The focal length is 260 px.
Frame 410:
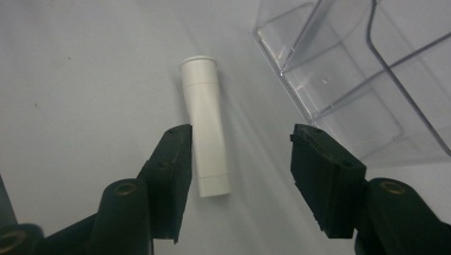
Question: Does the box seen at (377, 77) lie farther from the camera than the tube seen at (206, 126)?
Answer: Yes

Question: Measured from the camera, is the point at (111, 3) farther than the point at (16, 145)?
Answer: Yes

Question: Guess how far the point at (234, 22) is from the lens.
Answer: 20.1 centimeters

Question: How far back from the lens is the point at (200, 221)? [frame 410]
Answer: 16.8 centimeters

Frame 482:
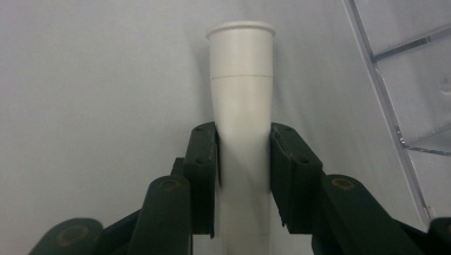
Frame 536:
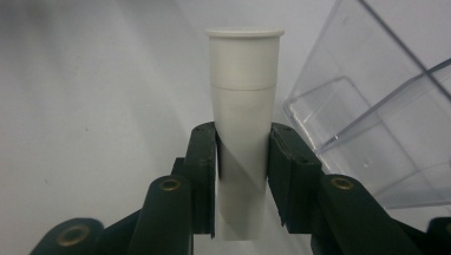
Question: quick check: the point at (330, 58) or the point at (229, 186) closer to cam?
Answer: The point at (229, 186)

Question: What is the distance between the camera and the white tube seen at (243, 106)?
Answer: 8.7 centimeters

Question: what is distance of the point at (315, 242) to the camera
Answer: 7.2 centimeters

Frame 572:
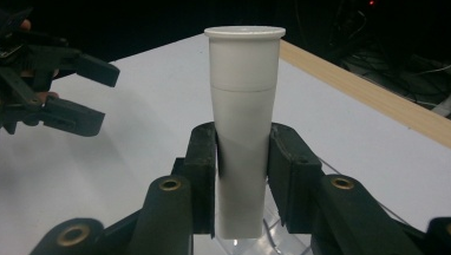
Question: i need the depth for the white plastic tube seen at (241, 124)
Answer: 8.9 centimeters

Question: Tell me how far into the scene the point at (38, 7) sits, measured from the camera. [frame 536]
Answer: 21.9 centimeters

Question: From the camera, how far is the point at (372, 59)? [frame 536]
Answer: 20.0 centimeters

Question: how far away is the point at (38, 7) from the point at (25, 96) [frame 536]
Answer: 8.8 centimeters

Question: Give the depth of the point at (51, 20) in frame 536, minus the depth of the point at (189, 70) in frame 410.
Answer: 4.9 centimeters

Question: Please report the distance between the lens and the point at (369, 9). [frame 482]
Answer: 11.3 centimeters

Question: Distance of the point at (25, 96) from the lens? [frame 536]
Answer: 18.8 centimeters

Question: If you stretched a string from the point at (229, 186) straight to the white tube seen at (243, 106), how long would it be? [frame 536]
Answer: 3.5 centimeters

